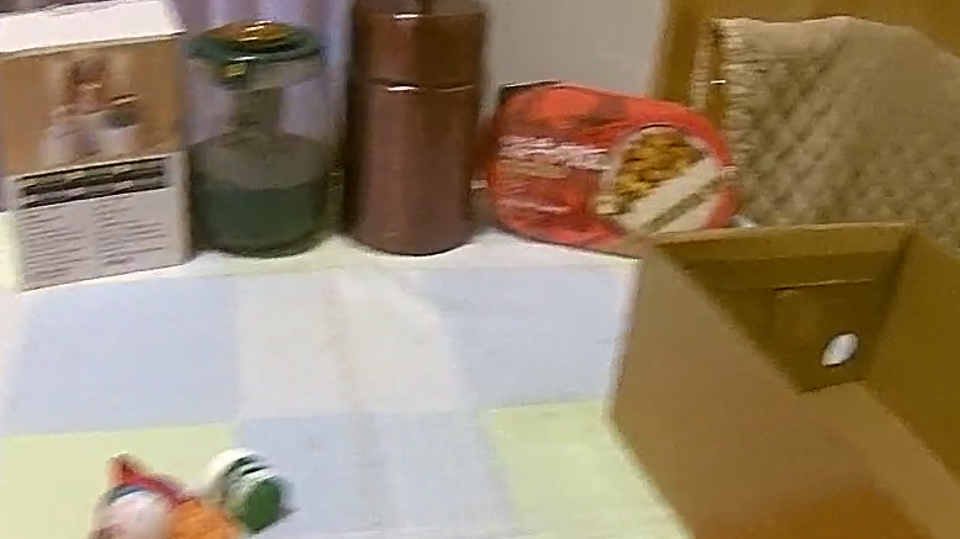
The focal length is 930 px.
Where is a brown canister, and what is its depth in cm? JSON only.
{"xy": [420, 43], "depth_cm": 62.8}
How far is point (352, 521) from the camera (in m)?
0.477
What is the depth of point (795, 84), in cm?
78.3
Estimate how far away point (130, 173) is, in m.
0.611
